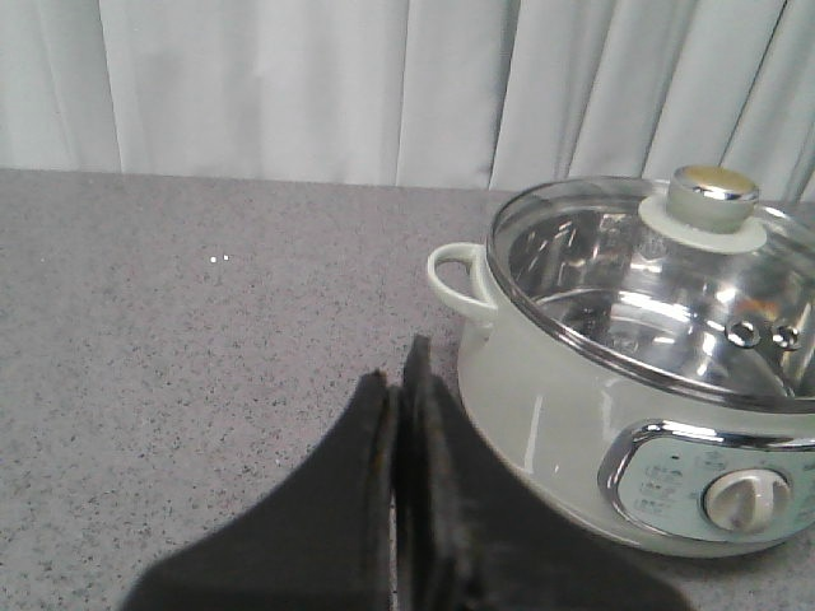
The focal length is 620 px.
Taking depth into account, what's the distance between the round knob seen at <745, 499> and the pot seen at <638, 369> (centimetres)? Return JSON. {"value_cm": 7.7}
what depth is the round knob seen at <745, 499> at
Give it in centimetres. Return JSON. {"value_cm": 29.0}
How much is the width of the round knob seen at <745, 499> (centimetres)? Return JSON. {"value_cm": 3.7}
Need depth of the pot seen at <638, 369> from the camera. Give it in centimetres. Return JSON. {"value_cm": 28.9}
